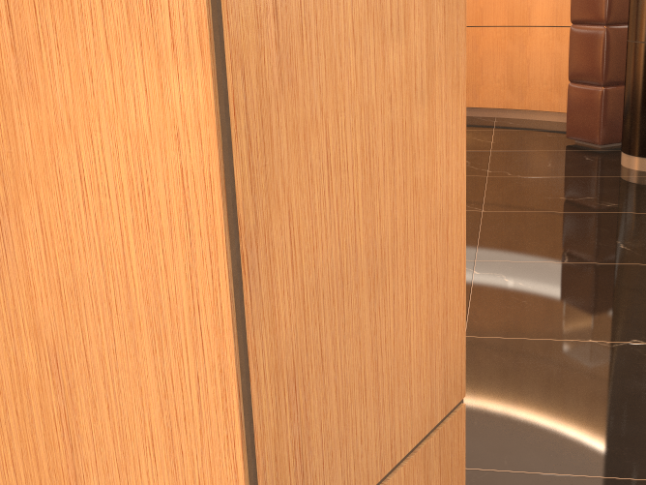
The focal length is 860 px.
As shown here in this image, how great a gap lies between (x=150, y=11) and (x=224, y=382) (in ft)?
0.93

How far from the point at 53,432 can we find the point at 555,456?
210 centimetres

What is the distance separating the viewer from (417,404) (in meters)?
0.92

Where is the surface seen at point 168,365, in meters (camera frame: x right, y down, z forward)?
(-0.12, 0.10, 0.70)

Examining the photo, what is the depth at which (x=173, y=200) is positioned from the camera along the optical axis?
65 centimetres

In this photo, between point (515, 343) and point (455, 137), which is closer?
point (455, 137)

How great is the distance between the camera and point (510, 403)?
9.70 ft

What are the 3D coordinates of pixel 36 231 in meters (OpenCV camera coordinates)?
(-0.25, -0.01, 0.75)

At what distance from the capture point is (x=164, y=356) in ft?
2.30

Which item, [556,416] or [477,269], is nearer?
[556,416]

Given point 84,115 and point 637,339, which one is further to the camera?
point 637,339

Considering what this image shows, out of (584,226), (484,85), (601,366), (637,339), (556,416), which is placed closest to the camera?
(556,416)

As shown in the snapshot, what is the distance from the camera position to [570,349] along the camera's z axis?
3.35 meters

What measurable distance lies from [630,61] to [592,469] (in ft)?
14.5

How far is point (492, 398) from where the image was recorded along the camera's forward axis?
300 centimetres

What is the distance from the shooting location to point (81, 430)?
0.79m

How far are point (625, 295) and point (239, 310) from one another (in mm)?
3542

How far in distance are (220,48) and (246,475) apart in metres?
0.33

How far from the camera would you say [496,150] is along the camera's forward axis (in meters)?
7.24

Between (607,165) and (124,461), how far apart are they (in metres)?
6.26

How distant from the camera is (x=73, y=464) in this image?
813 mm

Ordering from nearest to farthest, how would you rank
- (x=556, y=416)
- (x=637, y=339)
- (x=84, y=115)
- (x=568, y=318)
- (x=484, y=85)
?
(x=84, y=115)
(x=556, y=416)
(x=637, y=339)
(x=568, y=318)
(x=484, y=85)

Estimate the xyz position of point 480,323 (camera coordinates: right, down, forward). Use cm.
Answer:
(67, 35, 365)
